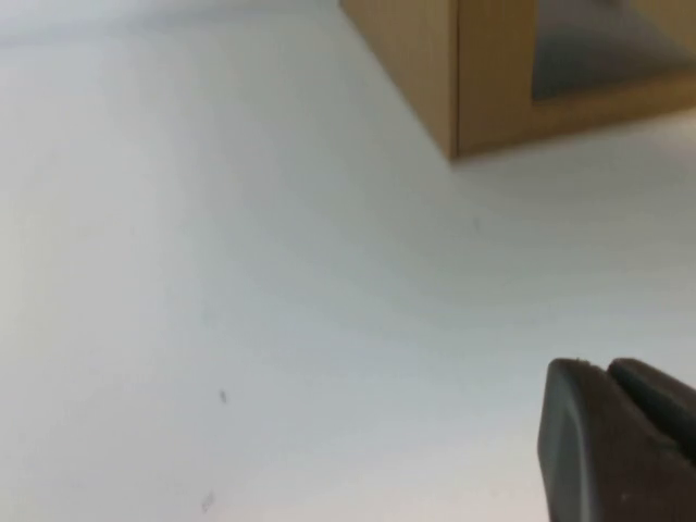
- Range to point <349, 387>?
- Around 11.0 inches.
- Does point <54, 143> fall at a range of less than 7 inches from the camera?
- No.
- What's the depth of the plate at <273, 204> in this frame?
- No plate in this image.
